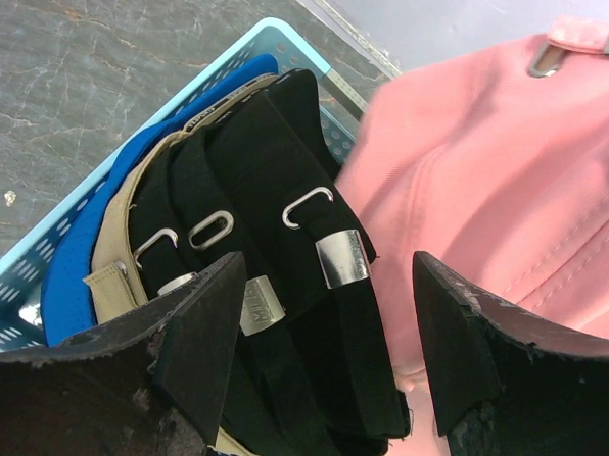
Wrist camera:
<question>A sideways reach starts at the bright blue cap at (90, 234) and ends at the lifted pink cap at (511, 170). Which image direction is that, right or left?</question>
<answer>right</answer>
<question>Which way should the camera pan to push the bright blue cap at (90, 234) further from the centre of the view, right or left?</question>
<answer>right</answer>
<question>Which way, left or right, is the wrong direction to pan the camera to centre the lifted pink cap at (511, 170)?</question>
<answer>left</answer>
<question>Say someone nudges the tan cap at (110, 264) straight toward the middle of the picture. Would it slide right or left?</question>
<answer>right</answer>
